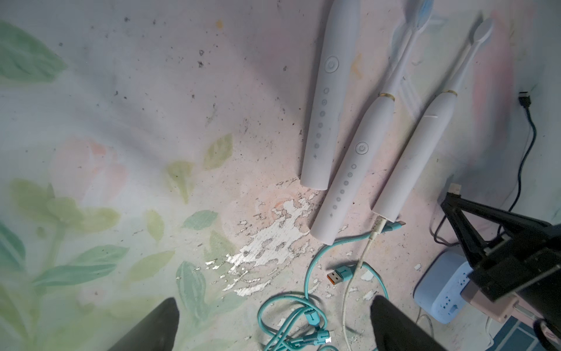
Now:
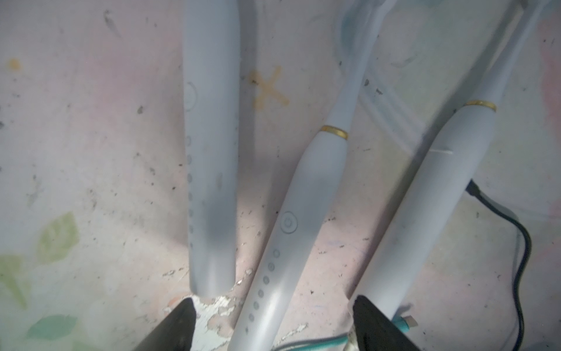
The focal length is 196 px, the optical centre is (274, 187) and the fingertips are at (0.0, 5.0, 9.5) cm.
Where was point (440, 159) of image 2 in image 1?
[431, 120]
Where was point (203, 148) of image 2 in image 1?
[334, 96]
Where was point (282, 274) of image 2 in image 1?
[355, 180]
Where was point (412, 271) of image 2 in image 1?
[408, 190]
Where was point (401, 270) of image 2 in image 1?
[404, 188]
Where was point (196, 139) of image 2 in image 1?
[332, 90]
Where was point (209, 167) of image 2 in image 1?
[336, 107]
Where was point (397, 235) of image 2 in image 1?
[406, 164]
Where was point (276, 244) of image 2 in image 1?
[353, 161]
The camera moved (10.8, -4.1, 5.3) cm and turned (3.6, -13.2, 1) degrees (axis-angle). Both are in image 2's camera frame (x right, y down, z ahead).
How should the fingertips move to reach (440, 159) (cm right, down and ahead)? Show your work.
Same point in image 1: (431, 120)
Lens distortion: small
With the camera's turn undone = (431, 120) rotated by (-3.6, 13.2, -1) degrees = (517, 114)
Shift in x = 517 − 440 = 77 px
Pixels from centre = 517 − 274 = 243 px
Depth = (focal length × move right − pixels from centre × move ahead) ÷ shift = (196 × 10.8 − 243 × 5.3) ÷ 77 = (2116.8 − 1287.9) ÷ 77 = 828.9 ÷ 77 = 10.8 cm
Right of the camera = (x − centre x) × depth ÷ focal length = (440 − 274) × 10.8 ÷ 196 = 9.1 cm
Down from the camera = (y − centre y) × depth ÷ focal length = (159 − 187) × 10.8 ÷ 196 = -1.5 cm
Offset = (right, down, depth) − fingertips = (9.1, -1.5, 10.8) − (0.0, 5.0, 9.5) = (9.1, -6.5, 1.3) cm
Would closing now pinch that exact spot? no
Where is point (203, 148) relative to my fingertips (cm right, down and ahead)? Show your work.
Same point in image 1: (334, 96)
Lens distortion: small
With the camera's turn undone = (334, 96) rotated by (-3.6, 13.2, -1) degrees = (384, 101)
Shift in x = 384 − 203 = 181 px
Pixels from centre = 384 − 274 = 110 px
Depth = (focal length × move right − pixels from centre × move ahead) ÷ shift = (196 × 10.8 − 110 × 5.3) ÷ 181 = (2116.8 − 583) ÷ 181 = 1533.8 ÷ 181 = 8.5 cm
Right of the camera = (x − centre x) × depth ÷ focal length = (203 − 274) × 8.5 ÷ 196 = -3.1 cm
Down from the camera = (y − centre y) × depth ÷ focal length = (148 − 187) × 8.5 ÷ 196 = -1.7 cm
Offset = (right, down, depth) − fingertips = (-3.1, -1.7, 8.5) − (0.0, 5.0, 9.5) = (-3.1, -6.7, -1.0) cm
Would closing now pinch that exact spot? no
